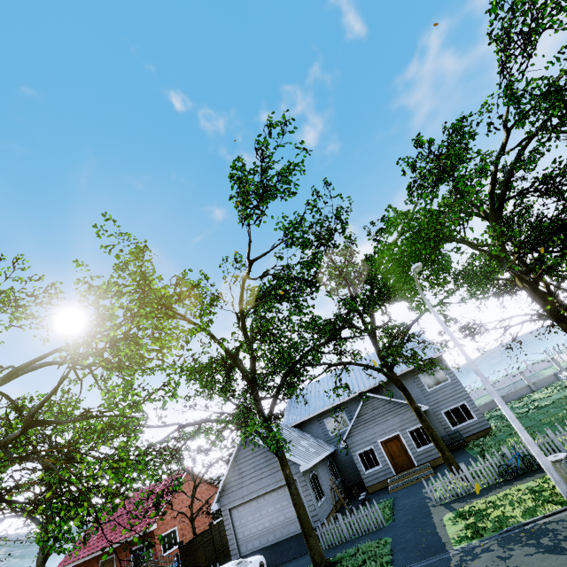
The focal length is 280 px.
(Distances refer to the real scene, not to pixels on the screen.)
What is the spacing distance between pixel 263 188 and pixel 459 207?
6.24 m

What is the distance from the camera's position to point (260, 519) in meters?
17.2

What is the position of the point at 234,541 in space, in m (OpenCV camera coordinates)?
(-2.98, 15.67, 17.20)

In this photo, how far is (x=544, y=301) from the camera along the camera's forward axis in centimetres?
1164

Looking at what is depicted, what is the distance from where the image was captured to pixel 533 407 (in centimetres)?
2269

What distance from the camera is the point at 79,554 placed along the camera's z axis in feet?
79.4

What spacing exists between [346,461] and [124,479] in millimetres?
21338

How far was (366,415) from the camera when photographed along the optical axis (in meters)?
21.5

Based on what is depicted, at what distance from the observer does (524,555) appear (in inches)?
303

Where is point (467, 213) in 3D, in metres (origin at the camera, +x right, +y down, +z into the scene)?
(9.31, -3.52, 14.36)

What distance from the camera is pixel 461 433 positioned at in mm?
21422

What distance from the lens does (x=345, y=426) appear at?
80.3 ft

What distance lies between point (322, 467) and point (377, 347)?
33.1ft

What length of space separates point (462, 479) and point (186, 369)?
15.5 metres

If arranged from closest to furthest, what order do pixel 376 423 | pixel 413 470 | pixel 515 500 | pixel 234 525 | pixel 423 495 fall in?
1. pixel 515 500
2. pixel 423 495
3. pixel 234 525
4. pixel 413 470
5. pixel 376 423

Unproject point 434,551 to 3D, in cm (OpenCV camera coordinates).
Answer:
(524, 930, 984)

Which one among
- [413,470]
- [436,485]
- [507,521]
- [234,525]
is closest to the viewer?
[507,521]

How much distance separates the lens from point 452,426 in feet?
71.6

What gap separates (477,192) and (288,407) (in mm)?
26583

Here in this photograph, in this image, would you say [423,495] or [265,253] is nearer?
[265,253]

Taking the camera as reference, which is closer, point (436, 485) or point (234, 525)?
point (436, 485)

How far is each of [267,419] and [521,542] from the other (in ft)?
32.6

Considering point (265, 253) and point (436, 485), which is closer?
point (265, 253)
